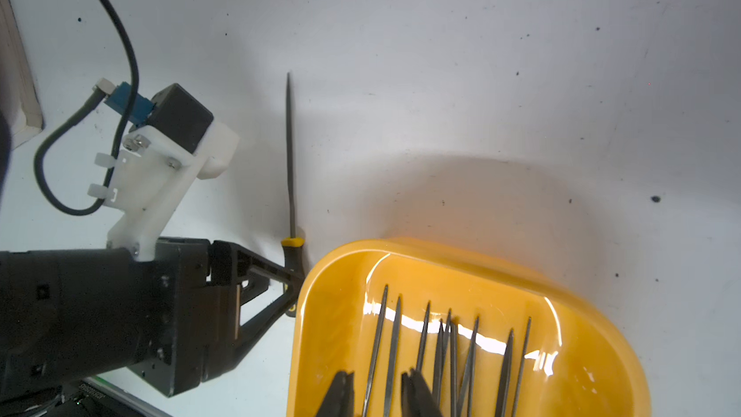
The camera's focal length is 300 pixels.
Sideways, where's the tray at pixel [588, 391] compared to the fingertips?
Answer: 4.4in to the right.
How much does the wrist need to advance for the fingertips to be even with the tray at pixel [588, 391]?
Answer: About 1.5in.
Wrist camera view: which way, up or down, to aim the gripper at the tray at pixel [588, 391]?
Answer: Down.
